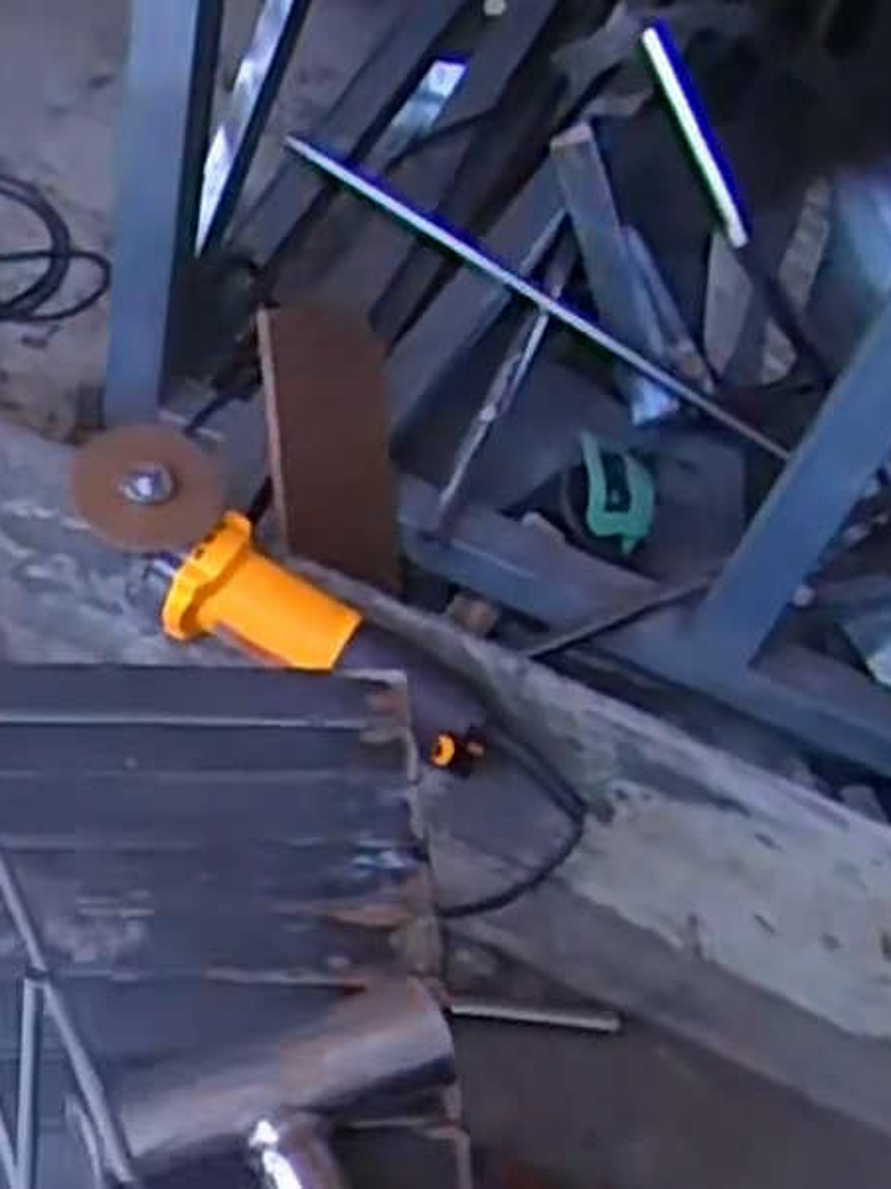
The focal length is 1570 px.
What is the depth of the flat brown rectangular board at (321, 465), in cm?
124.3
